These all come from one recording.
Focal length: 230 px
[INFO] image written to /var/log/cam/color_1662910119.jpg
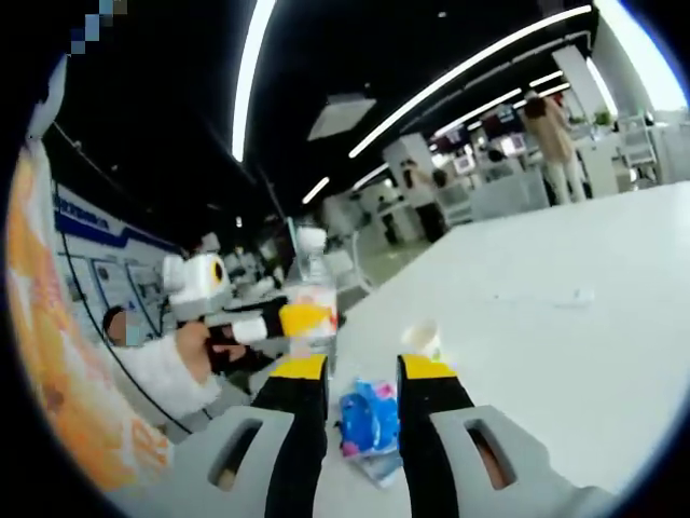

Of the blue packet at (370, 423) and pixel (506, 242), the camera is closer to the blue packet at (370, 423).
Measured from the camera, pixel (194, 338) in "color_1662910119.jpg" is 19 cm away.
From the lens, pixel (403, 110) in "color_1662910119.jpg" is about 373 cm away.
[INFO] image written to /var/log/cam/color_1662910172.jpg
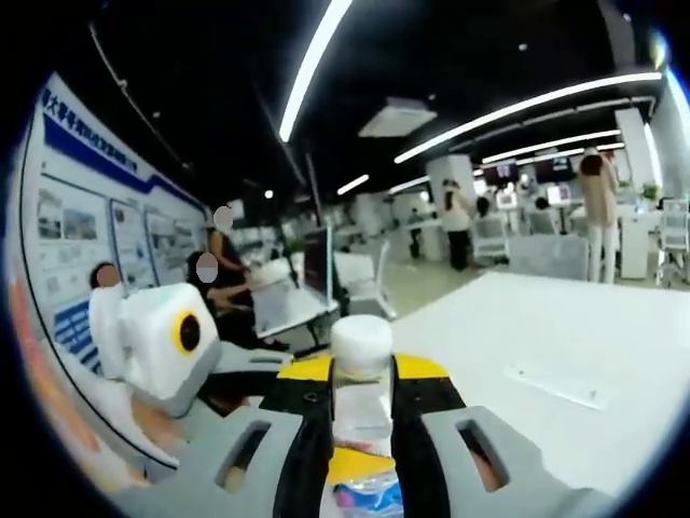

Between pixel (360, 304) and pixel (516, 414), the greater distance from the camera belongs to pixel (360, 304).
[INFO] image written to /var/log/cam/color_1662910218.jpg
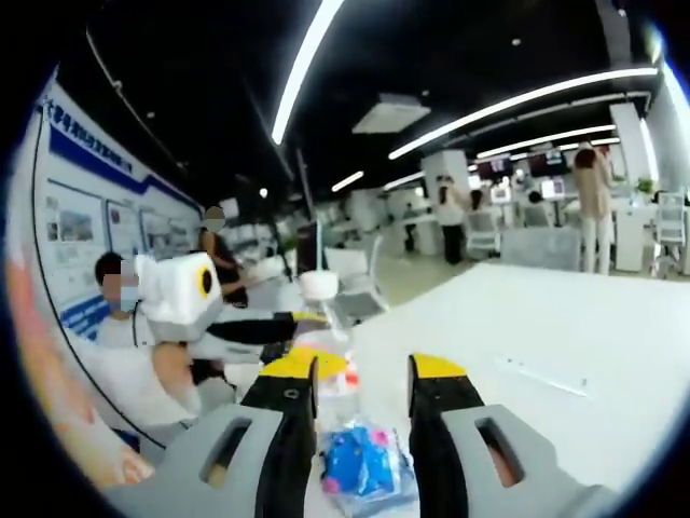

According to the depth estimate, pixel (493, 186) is 304 cm from the camera.
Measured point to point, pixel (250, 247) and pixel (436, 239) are 358 cm apart.
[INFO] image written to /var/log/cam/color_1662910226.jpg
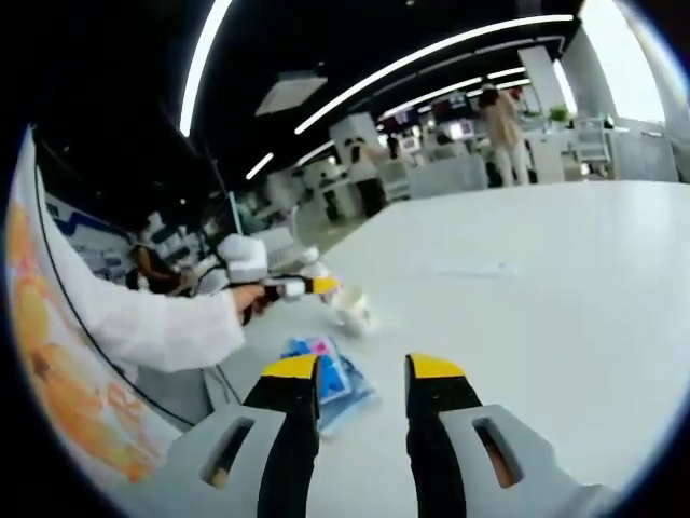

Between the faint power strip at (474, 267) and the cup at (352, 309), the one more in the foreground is the cup.
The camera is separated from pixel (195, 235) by 359 cm.
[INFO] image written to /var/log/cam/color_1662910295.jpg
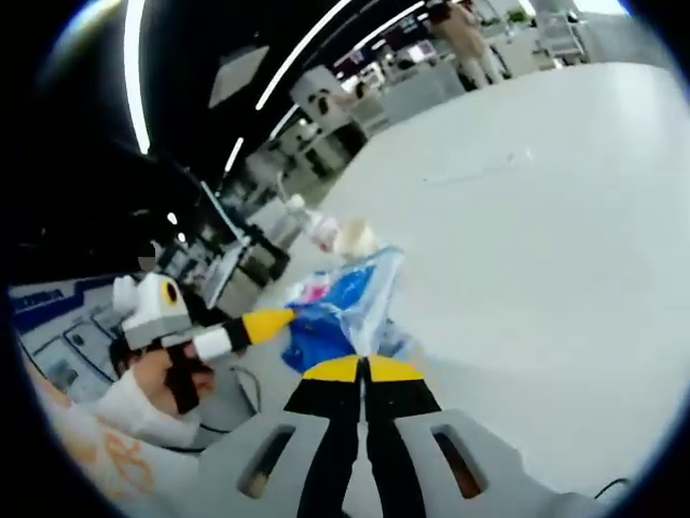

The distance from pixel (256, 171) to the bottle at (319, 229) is 482 cm.
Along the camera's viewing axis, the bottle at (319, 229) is 38 cm out.
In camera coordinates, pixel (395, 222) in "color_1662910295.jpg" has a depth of 45 cm.
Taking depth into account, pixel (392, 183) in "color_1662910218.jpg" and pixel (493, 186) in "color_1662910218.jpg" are 239 cm apart.
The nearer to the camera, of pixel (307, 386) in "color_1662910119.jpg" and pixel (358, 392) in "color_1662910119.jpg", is pixel (307, 386) in "color_1662910119.jpg".
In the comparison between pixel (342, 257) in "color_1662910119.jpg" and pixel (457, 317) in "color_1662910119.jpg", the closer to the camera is pixel (457, 317) in "color_1662910119.jpg".
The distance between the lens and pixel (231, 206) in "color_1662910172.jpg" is 421 cm.
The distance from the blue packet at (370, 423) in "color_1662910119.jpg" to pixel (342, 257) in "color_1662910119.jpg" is 204 cm.
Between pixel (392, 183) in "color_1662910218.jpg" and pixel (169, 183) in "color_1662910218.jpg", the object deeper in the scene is pixel (392, 183) in "color_1662910218.jpg".
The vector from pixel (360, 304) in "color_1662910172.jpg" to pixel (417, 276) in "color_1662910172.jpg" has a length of 241 cm.
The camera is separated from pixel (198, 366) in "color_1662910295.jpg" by 15 cm.
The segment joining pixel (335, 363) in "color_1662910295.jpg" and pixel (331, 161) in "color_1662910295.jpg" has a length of 459 cm.
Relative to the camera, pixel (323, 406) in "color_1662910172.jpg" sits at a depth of 6 cm.
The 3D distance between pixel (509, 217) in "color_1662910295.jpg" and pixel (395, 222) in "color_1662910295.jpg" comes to 23 cm.
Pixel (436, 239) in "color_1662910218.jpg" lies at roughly 414 cm from the camera.
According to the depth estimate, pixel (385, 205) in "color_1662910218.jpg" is 496 cm from the camera.
